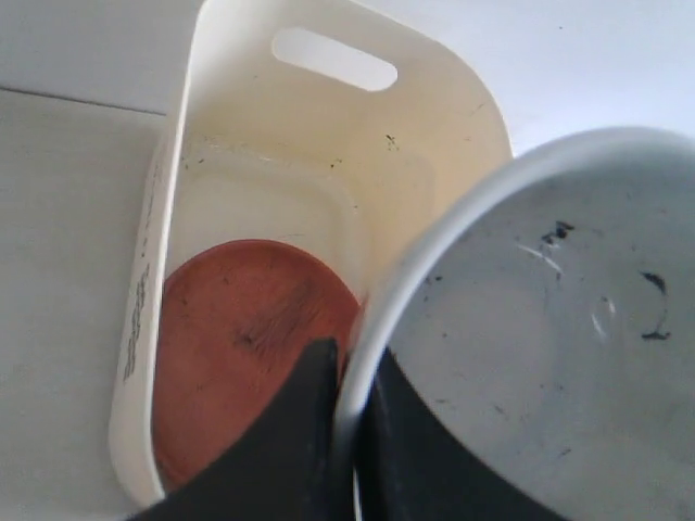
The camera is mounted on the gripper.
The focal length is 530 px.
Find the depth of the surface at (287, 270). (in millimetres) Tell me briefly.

Measured from the camera, the surface at (287, 270) is 336 mm away.

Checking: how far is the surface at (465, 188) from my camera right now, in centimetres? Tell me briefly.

From the viewpoint of this photo, the surface at (465, 188) is 31.0 cm away.

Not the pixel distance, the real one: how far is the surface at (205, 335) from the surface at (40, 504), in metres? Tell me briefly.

Straight-line distance, the surface at (205, 335) to the surface at (40, 504): 0.105 m.

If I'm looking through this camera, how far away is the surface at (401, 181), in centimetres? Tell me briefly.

Looking through the camera, the surface at (401, 181) is about 35.7 cm away.

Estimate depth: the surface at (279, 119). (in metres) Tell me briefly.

The camera sees the surface at (279, 119) at a depth of 0.346 m.

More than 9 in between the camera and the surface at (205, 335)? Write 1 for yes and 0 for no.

1

